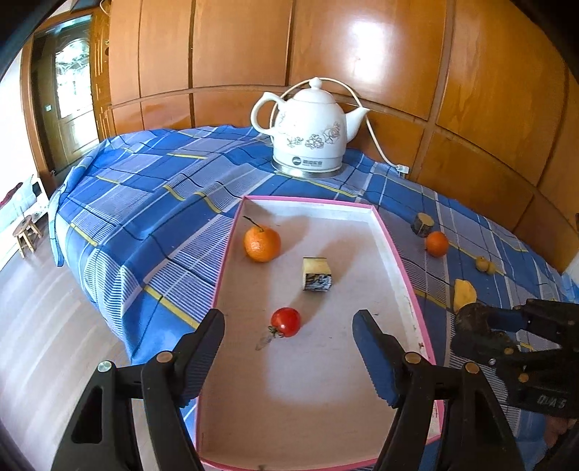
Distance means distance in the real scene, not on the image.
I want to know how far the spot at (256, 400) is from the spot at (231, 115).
74.4 centimeters
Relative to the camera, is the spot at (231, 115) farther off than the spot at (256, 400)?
yes
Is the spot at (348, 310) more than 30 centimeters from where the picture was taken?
no
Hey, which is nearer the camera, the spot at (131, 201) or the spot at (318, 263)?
the spot at (318, 263)
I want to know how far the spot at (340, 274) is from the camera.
24.3 centimeters
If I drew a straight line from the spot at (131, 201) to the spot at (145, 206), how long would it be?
7.9 centimeters
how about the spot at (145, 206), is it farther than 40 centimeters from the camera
no
